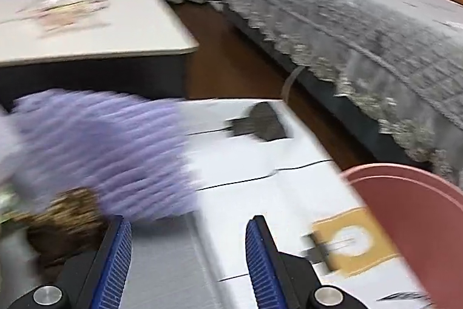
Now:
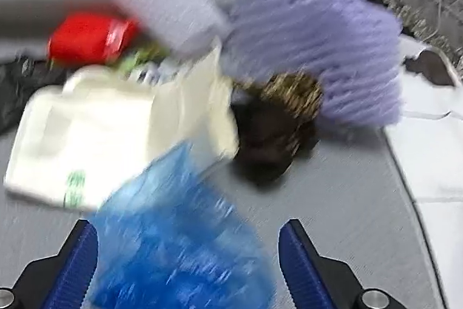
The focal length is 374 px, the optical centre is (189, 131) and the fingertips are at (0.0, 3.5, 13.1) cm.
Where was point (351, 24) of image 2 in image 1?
[122, 129]
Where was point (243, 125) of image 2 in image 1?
[37, 247]
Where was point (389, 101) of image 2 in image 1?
[181, 190]
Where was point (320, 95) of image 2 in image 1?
[98, 206]
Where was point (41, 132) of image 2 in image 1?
out of view
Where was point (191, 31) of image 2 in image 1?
out of view
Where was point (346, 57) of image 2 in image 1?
[124, 161]
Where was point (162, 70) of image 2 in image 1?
out of view
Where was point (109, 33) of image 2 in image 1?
out of view
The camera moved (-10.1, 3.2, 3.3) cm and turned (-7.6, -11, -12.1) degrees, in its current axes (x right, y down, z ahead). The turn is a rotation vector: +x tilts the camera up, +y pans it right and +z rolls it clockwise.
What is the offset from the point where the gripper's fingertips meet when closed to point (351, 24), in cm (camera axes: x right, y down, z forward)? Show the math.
Same point in image 1: (122, 129)
Lens distortion: too large to triangulate
Depth ≈ 22.9 cm
Right of the camera ≈ 10.9 cm
Down from the camera ≈ -7.2 cm
From the fingertips = (right, down, depth) - fingertips = (10.9, -7.2, 22.9) - (0.0, 3.5, 13.1) = (10.9, -10.7, 9.8) cm
Is that point where the fingertips would close? no
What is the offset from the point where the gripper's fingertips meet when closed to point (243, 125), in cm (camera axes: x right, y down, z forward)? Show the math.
Same point in image 1: (37, 247)
Lens distortion: too large to triangulate
Depth ≈ 22.0 cm
Right of the camera = (x - centre x) · depth / focal length = (243 - 189) · 22.0 / 374 = 3.2 cm
Down from the camera = (y - centre y) · depth / focal length = (125 - 131) · 22.0 / 374 = -0.4 cm
From the fingertips = (right, down, depth) - fingertips = (3.2, -0.4, 22.0) - (0.0, 3.5, 13.1) = (3.2, -3.9, 8.9) cm
Is that point where the fingertips would close? no
